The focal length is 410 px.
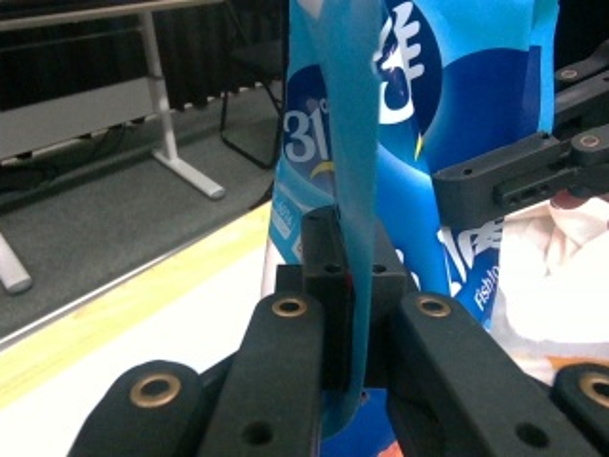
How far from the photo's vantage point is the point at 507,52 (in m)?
0.131

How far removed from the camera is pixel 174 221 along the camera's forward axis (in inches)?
60.46

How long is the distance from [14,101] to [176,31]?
0.843 metres

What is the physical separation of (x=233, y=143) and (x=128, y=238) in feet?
2.494

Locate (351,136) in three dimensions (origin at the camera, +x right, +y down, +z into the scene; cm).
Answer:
(0.8, -1.6, 7.0)

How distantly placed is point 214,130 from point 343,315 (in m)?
2.201

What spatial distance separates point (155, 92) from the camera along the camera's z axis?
1.652 m

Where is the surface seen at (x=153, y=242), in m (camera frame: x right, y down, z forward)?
(-0.532, 0.050, 1.444)

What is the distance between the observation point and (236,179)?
1773 mm

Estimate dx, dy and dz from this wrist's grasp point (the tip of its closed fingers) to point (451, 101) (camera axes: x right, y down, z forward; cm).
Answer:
(4.0, -4.9, 2.2)

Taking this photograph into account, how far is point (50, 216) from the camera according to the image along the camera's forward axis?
154.4 centimetres

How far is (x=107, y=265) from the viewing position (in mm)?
1347

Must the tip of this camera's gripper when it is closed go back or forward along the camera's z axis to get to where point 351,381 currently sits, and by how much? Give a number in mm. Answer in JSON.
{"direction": "back", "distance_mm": 32}

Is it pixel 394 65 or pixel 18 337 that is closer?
pixel 394 65

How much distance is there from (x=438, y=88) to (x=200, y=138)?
6.780 ft

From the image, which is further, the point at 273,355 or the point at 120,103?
the point at 120,103

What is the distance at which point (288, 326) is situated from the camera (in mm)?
69

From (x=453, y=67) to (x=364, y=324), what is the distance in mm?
96

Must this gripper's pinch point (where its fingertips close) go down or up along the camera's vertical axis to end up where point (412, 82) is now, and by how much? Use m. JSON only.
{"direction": "up", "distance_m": 0.054}

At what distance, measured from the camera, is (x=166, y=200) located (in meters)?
1.644

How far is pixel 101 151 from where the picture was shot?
1922 millimetres

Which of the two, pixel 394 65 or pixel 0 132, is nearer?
pixel 394 65

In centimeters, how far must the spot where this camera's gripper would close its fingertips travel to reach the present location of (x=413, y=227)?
3.9

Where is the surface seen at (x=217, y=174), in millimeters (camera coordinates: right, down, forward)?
(-380, -237, 1807)

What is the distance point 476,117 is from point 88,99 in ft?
5.521

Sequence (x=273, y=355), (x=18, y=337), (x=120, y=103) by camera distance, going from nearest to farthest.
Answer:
(x=273, y=355) → (x=18, y=337) → (x=120, y=103)

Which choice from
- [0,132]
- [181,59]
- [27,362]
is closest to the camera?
[27,362]
